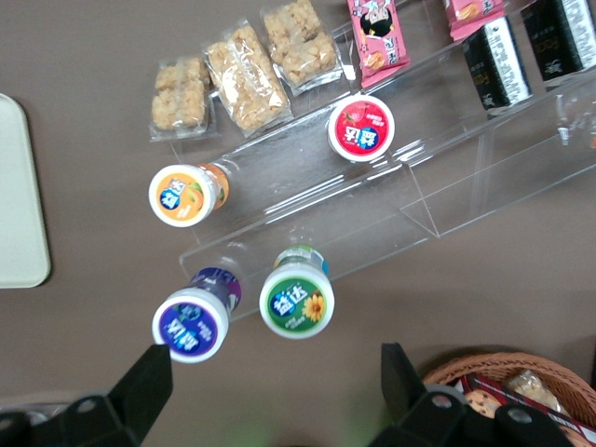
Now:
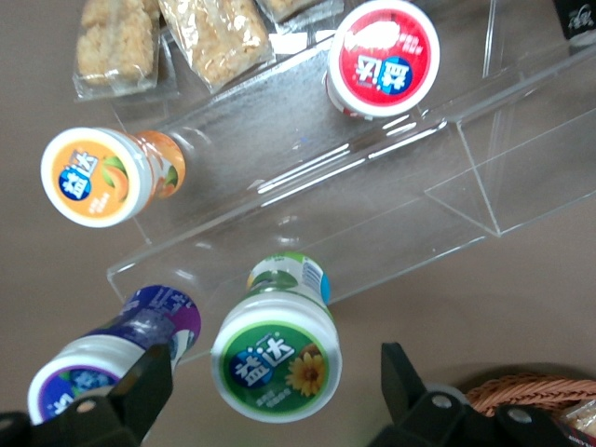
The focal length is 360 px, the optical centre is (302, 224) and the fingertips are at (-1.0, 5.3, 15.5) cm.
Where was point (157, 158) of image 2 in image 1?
[216, 183]
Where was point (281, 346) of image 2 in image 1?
[300, 290]
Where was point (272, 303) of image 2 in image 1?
[294, 267]
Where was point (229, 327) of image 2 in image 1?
[270, 281]
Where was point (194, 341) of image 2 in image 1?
[238, 303]
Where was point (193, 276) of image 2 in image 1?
[237, 261]
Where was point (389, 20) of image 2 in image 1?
[364, 107]
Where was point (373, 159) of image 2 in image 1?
[357, 186]
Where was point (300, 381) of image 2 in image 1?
[310, 312]
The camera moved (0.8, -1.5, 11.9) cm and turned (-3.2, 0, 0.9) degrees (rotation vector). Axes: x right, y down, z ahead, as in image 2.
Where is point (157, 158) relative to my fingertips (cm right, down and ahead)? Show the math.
In image 1: (216, 183)
Lens distortion: small
With the camera's turn undone = (216, 183) rotated by (3.2, 0, -0.9) degrees = (215, 164)
Parallax in x = 215 − 157 = 58 px
Pixels from centre = 215 − 302 = -87 px
Depth = (focal length × move right − pixels from centre × move ahead) ÷ parallax = (360 × 0.8 − (-87) × 11.9) ÷ 58 = (288 − (-1035.3)) ÷ 58 = 1323.3 ÷ 58 = 22.8 cm
Right of the camera = (x − centre x) × depth ÷ focal length = (157 − 302) × 22.8 ÷ 360 = -9.2 cm
Down from the camera = (y − centre y) × depth ÷ focal length = (158 − 224) × 22.8 ÷ 360 = -4.2 cm
From the fingertips = (right, down, depth) − fingertips = (-9.2, -4.2, 22.8) − (-1.0, 5.3, 15.5) = (-8.2, -9.5, 7.3) cm
Would the fingertips close on that exact spot? no
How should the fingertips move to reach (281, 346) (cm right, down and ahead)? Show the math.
In image 1: (300, 290)
Lens distortion: small
With the camera's turn undone = (300, 290) rotated by (3.2, 0, -0.9) degrees = (301, 269)
Parallax in y = 269 − 346 = -77 px
Pixels from centre = 269 − 224 = 45 px
Depth = (focal length × move down − pixels from centre × move ahead) ÷ parallax = (360 × (-1.5) − 45 × 11.9) ÷ (-77) = (-540 − 535.5) ÷ (-77) = -1075.5 ÷ (-77) = 14.0 cm
Right of the camera = (x − centre x) × depth ÷ focal length = (281 − 302) × 14.0 ÷ 360 = -0.8 cm
Down from the camera = (y − centre y) × depth ÷ focal length = (346 − 224) × 14.0 ÷ 360 = 4.7 cm
From the fingertips = (right, down, depth) − fingertips = (-0.8, 4.7, 14.0) − (-1.0, 5.3, 15.5) = (0.2, -0.6, -1.5) cm
Would the fingertips close on that exact spot? yes
